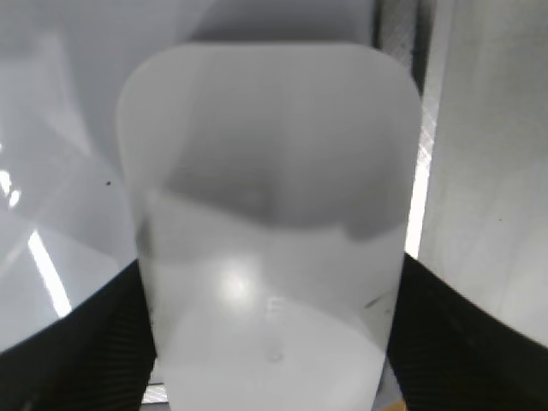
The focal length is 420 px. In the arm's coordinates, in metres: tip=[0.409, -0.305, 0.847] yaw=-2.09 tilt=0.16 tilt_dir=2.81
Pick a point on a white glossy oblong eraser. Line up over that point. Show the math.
White glossy oblong eraser: at (269, 231)
Spot straight below the gripper: (271, 278)
Offset right in the image ≈ -0.002 m
Offset up in the image ≈ 0.029 m
Image right, in the arm's axes = (cos(yaw), sin(yaw)) = (cos(-2.09), sin(-2.09)) = (-0.496, -0.868)
Image up, in the arm's axes = (-sin(yaw), cos(yaw)) = (0.868, -0.496)
Move = offset right · image right + offset up · image up = -0.002 · (-0.496, -0.868) + 0.029 · (0.868, -0.496) = (0.026, -0.013) m
Goal = tip + move = (0.409, -0.305) + (0.026, -0.013) = (0.435, -0.318) m
Distance to move = √(0.026² + (-0.013)²) = 0.029 m
Lined up before moving (within 0.02 m)? 0.029 ≥ 0.02, so no
